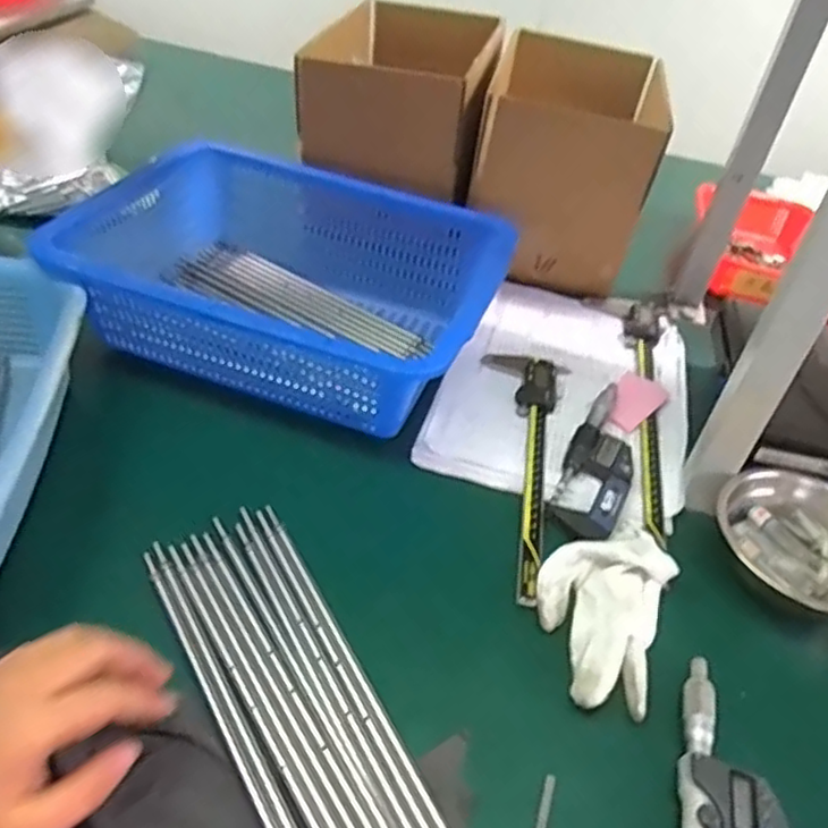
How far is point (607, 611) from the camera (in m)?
0.508
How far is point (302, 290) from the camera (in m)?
0.620
